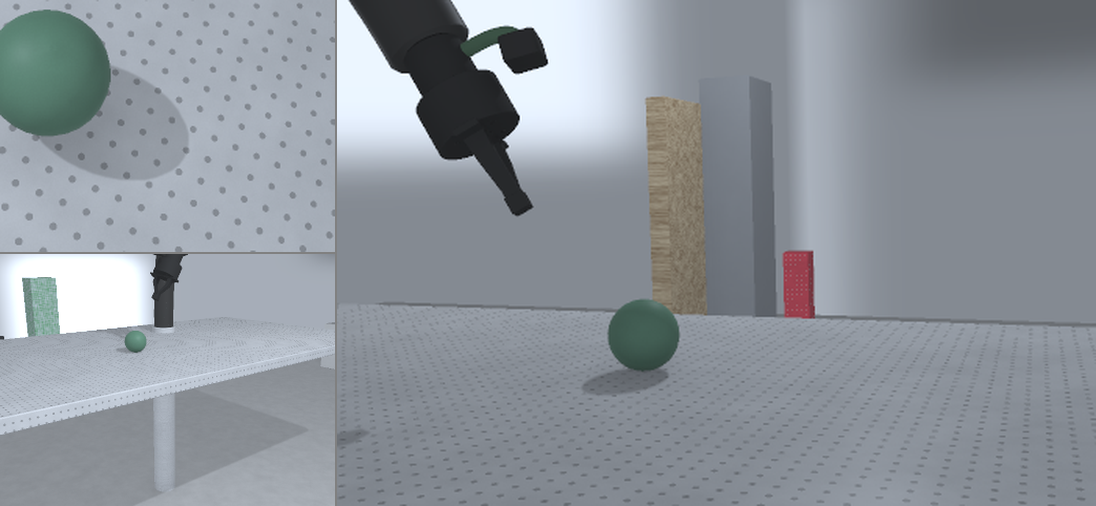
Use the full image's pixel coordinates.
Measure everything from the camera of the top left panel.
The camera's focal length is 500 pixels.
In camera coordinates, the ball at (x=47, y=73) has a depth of 8.7 inches.
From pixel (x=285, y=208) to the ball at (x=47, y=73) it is 6.5 inches.
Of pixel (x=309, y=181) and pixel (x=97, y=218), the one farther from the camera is pixel (x=309, y=181).
